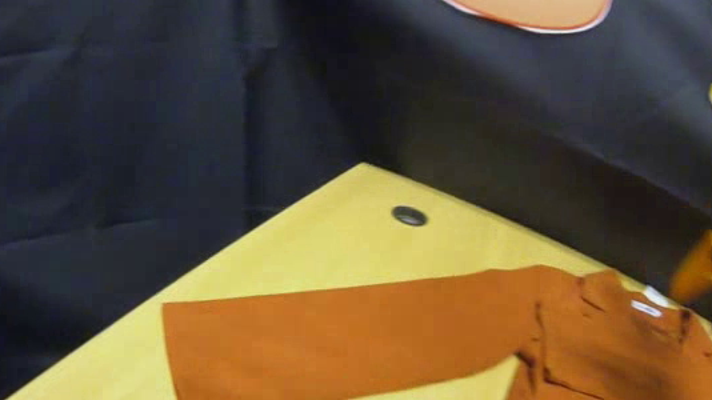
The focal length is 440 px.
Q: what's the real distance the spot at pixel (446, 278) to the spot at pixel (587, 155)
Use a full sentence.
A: From the spot at pixel (446, 278) to the spot at pixel (587, 155) it is 292 mm.
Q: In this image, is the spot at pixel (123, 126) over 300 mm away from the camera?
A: Yes.
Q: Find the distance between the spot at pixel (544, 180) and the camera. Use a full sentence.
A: Along the camera's viewing axis, the spot at pixel (544, 180) is 597 mm out.
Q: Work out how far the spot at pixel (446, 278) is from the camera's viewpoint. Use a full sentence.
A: The spot at pixel (446, 278) appears at a camera distance of 474 mm.
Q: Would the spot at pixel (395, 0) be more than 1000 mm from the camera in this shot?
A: No.
